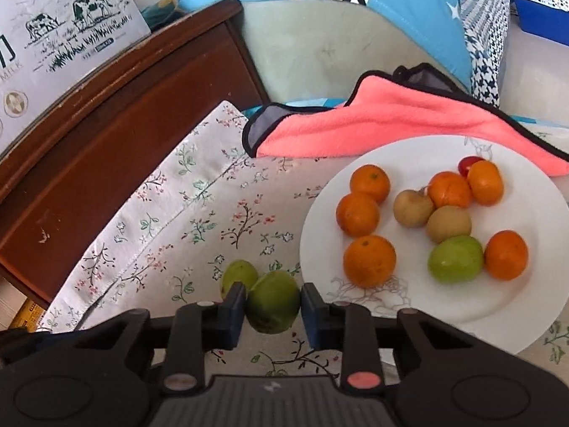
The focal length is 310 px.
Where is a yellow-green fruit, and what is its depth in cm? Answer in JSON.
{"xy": [239, 272], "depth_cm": 22.2}
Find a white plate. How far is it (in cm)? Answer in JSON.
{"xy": [510, 314], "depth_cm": 13.3}
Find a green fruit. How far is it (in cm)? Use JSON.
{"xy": [456, 260], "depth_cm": 15.7}
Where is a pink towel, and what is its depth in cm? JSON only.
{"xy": [384, 111], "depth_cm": 27.8}
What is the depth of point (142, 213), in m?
0.35
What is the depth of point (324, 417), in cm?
4.6
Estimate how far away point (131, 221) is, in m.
0.34
